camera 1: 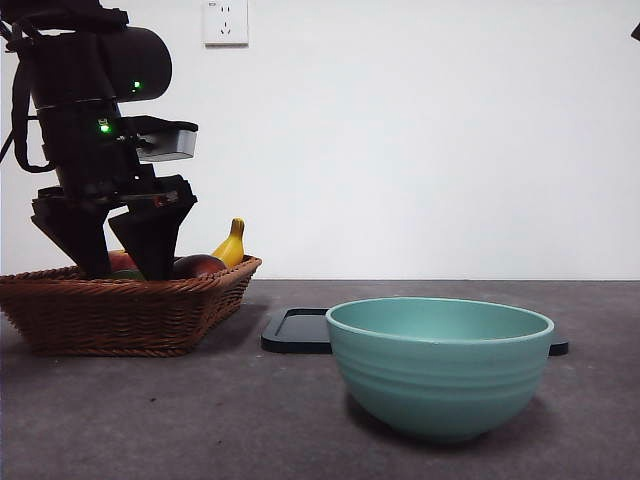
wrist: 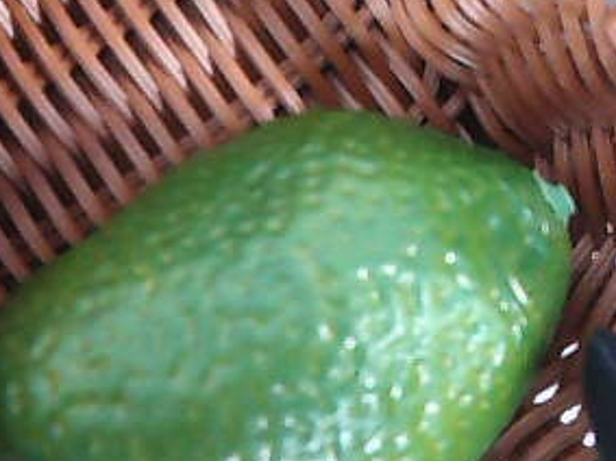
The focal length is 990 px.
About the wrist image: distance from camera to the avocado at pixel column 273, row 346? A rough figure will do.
Roughly 12 centimetres.
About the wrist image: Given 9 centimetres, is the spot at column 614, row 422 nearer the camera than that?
No.
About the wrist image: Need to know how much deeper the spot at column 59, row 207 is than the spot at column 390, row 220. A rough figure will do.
Roughly 5 centimetres.
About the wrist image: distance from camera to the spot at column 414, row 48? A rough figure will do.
Roughly 16 centimetres.
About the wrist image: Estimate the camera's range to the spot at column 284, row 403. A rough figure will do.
Roughly 12 centimetres.
